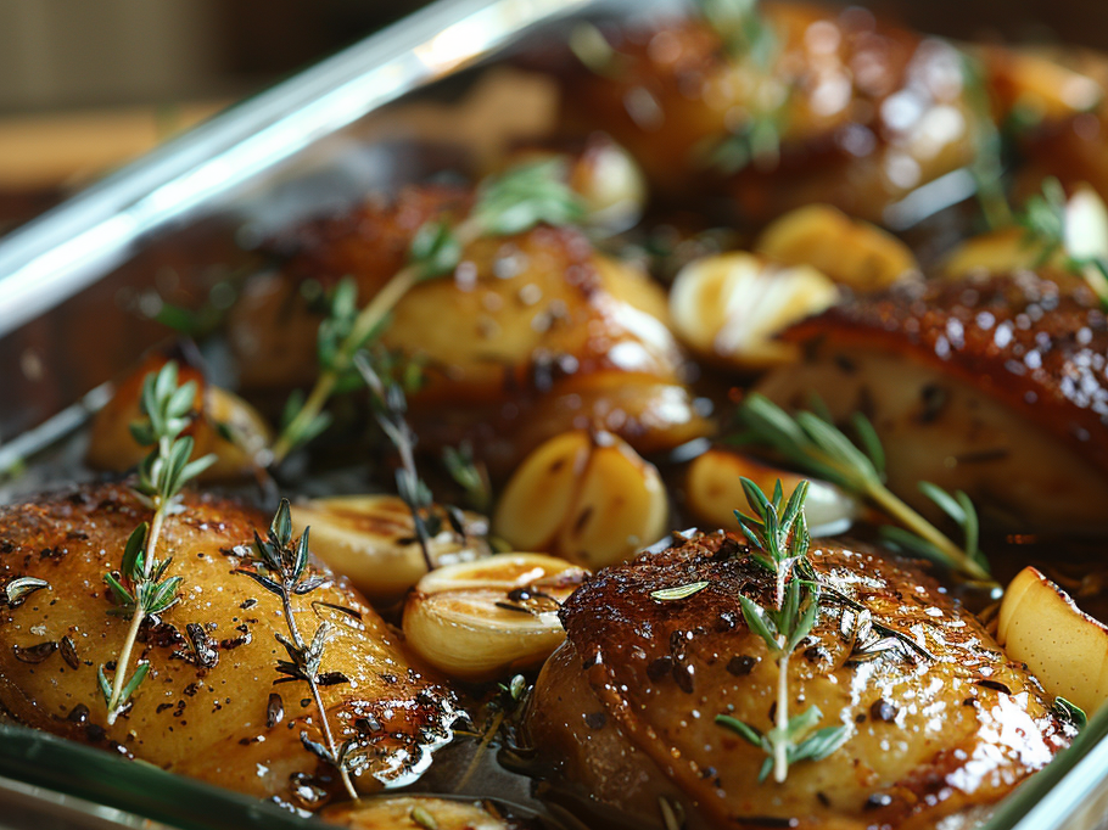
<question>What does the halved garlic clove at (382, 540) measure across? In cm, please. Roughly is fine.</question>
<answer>2 centimetres, roughly.</answer>
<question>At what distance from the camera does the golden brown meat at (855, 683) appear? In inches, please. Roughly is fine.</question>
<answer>The camera is 15 inches from the golden brown meat at (855, 683).</answer>
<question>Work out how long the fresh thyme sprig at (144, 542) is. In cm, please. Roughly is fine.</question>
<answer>Looks like 7 centimetres.</answer>
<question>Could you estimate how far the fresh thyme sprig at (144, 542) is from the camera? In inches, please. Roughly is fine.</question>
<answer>17 inches from the camera.</answer>
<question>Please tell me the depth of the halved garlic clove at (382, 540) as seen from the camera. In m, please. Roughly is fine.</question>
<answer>Approximately 0.45 metres.</answer>
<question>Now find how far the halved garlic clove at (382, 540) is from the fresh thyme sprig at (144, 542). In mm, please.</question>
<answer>It comes to 54 millimetres.</answer>
